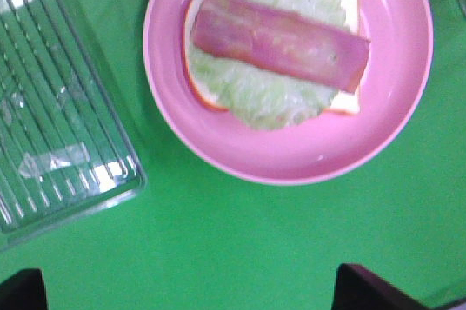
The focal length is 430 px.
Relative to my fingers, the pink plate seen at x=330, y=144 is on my right.
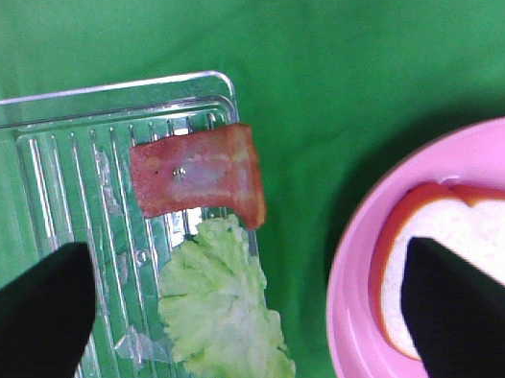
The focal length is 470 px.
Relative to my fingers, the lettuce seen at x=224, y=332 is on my left.
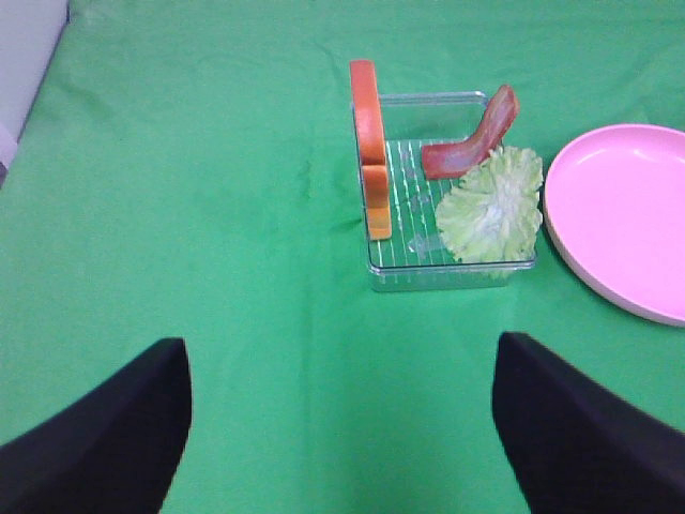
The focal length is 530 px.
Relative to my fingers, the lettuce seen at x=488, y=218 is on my right.
